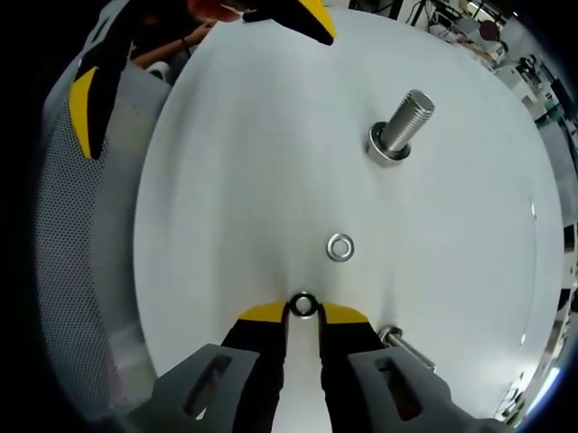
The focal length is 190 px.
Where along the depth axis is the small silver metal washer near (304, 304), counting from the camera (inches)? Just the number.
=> 4.8
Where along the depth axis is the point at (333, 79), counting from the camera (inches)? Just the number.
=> 6.1
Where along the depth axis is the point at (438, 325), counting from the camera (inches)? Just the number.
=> 4.5
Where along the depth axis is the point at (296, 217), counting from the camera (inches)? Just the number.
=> 5.2
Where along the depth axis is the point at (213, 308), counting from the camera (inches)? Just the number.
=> 4.8
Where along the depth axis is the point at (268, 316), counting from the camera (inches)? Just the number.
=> 3.4
